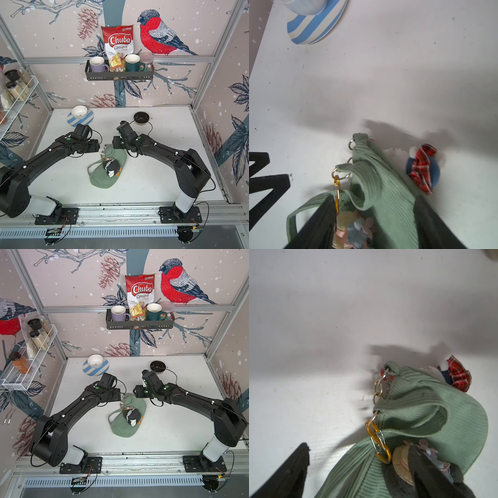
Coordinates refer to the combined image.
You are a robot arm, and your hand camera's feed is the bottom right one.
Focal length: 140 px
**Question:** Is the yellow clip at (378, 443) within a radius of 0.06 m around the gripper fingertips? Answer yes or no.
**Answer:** No.

